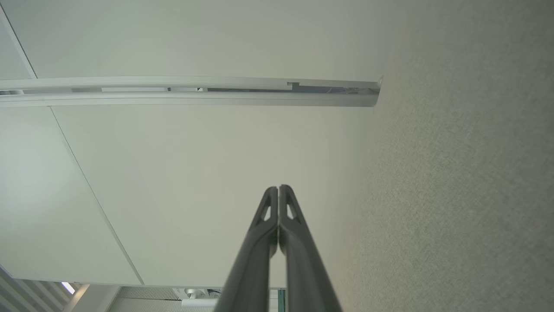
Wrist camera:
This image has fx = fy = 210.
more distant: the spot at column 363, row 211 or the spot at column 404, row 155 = spot at column 363, row 211
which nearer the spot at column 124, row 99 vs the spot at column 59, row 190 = spot at column 124, row 99
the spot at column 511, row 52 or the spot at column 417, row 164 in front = spot at column 511, row 52
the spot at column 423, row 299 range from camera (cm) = 20
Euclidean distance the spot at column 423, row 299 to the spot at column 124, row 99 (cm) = 84
